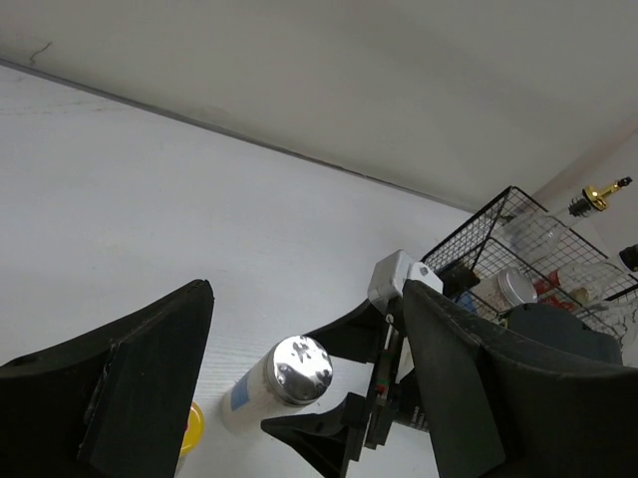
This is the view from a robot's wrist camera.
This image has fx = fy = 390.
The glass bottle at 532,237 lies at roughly 51 centimeters from the camera.
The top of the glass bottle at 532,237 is 31 centimeters above the counter.
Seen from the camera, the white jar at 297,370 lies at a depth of 33 centimeters.
